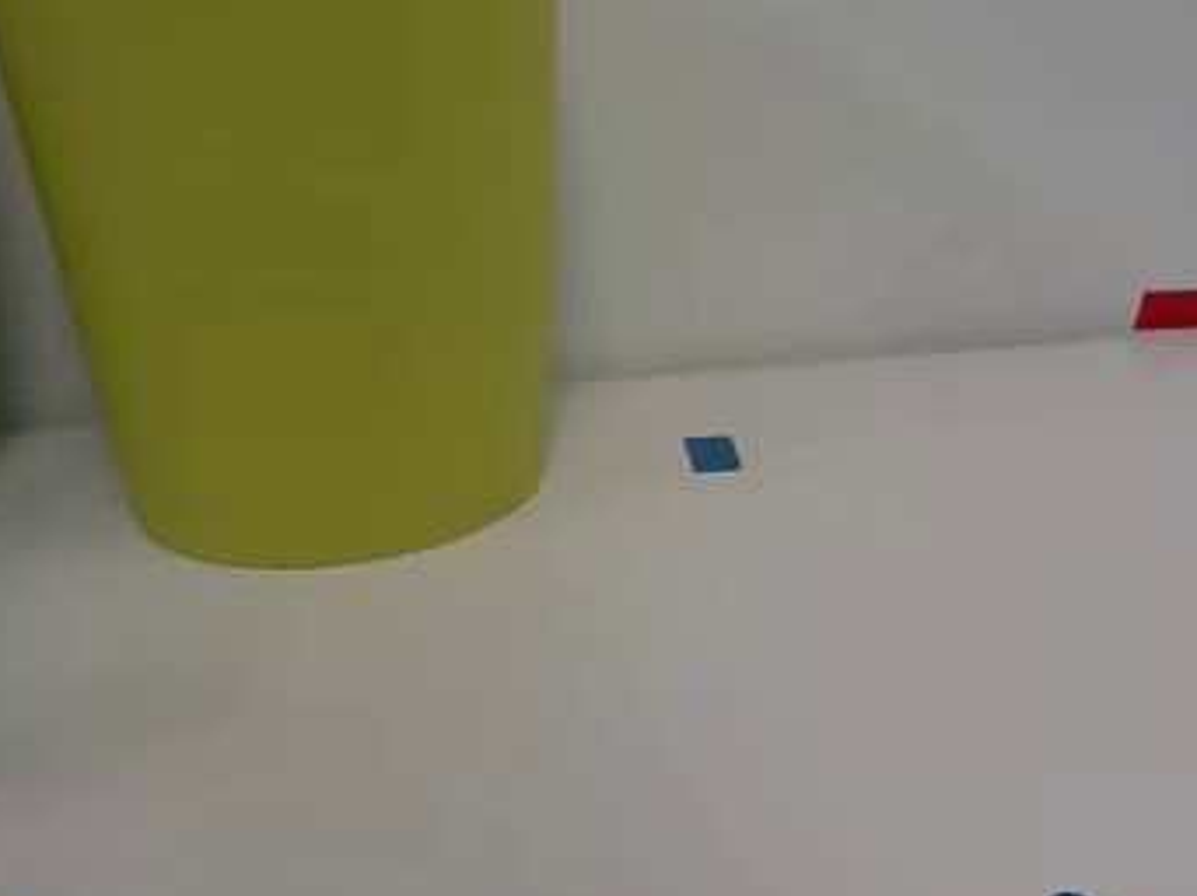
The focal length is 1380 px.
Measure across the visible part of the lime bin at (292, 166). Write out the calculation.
True size ≈ 16.6 cm
Edges: (36, 185), (551, 185)
Size in pixels = 551 − 36 = 515 px
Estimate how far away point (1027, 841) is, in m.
0.312
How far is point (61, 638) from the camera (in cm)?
43.2
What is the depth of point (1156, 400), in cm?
56.1
